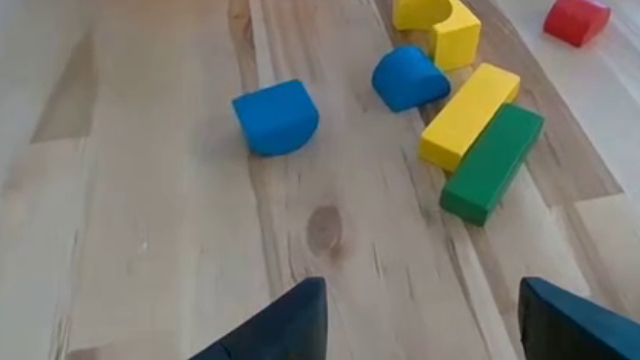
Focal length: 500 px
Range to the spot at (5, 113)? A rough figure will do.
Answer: about 31 centimeters
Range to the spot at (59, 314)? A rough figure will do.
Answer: about 22 centimeters
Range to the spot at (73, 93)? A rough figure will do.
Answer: about 32 centimeters
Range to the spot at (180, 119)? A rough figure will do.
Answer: about 30 centimeters
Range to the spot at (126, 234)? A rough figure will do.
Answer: about 24 centimeters
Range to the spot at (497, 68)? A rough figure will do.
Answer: about 28 centimeters
